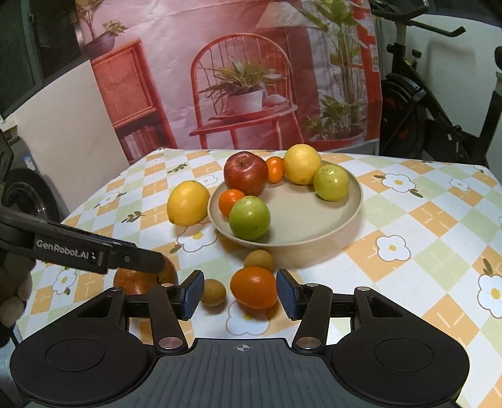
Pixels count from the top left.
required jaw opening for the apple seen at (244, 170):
6 centimetres
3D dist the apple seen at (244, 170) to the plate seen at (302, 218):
9 centimetres
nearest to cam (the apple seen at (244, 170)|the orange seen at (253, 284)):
the orange
